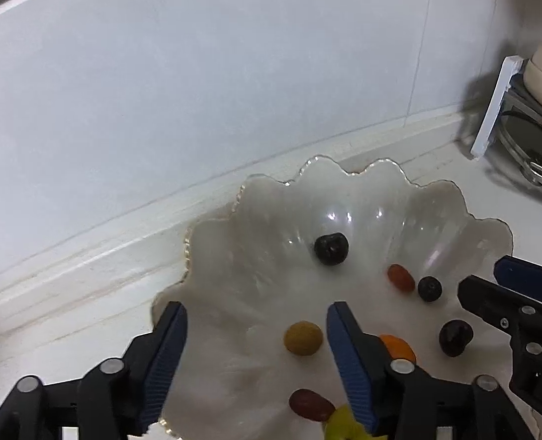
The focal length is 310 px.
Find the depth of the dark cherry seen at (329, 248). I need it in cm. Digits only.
24.8

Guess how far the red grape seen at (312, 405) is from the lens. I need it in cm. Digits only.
17.0

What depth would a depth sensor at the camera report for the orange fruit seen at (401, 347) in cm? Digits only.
17.4

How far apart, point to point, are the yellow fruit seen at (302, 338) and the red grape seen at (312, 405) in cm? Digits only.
4.9

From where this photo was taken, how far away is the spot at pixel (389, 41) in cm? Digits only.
24.3

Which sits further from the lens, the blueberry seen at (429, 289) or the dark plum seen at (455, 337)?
blueberry

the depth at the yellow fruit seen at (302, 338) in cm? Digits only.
20.3

